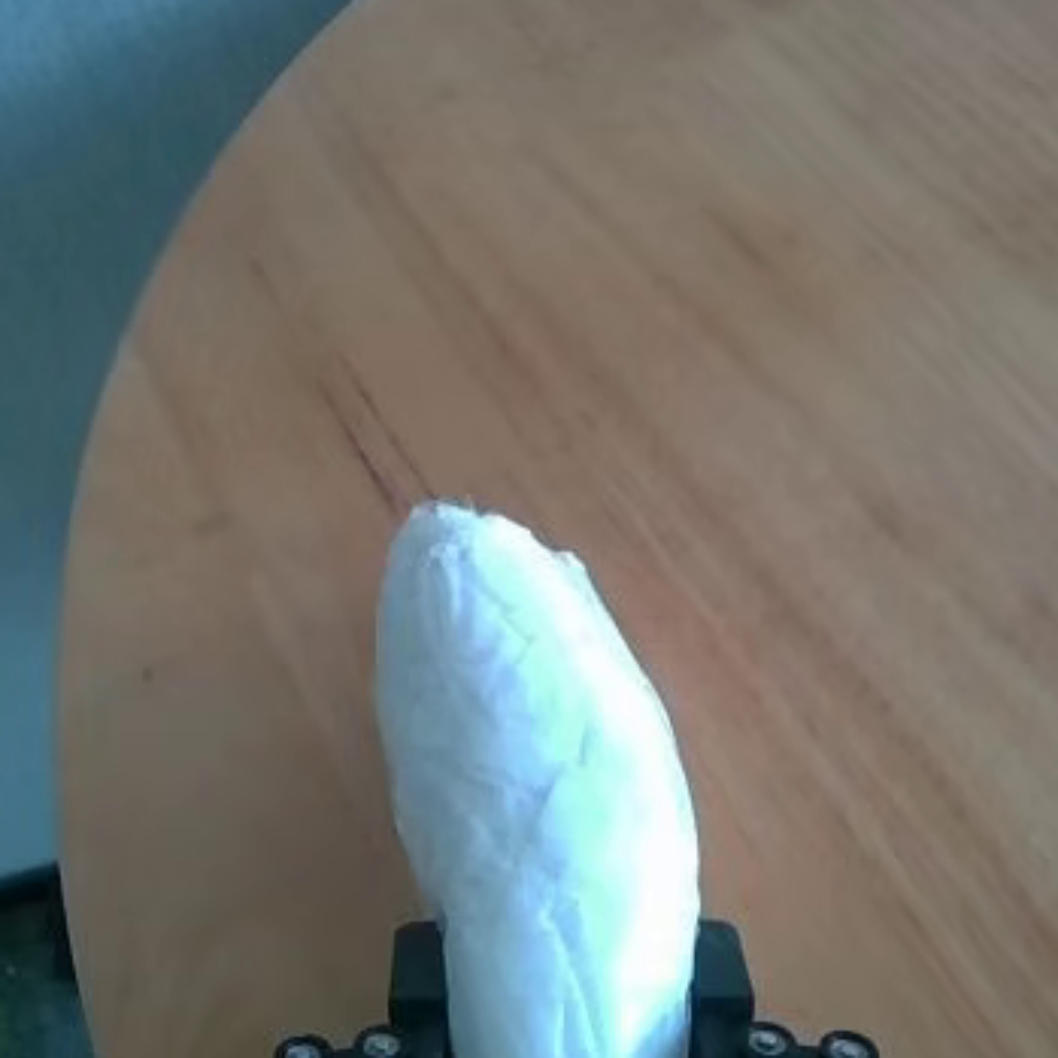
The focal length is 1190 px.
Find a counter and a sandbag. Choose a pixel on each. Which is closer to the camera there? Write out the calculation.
Counter: pixel (992, 435), depth ≈ 24.3 cm
Sandbag: pixel (544, 844), depth ≈ 15.9 cm
Comparison: 15.9 < 24.3
Answer: sandbag
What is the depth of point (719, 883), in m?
0.206
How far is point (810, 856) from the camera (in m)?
0.207
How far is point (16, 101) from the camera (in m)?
0.427
